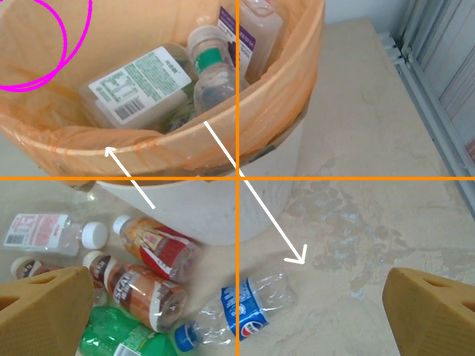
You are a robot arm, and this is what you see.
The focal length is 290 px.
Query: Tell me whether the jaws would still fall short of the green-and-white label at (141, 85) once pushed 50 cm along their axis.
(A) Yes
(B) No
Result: (B)
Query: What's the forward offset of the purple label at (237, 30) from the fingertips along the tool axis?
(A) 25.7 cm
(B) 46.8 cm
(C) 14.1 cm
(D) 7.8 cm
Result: (A)
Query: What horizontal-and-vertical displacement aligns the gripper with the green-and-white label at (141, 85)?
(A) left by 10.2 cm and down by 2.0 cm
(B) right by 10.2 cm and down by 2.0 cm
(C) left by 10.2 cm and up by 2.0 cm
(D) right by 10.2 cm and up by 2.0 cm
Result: (C)
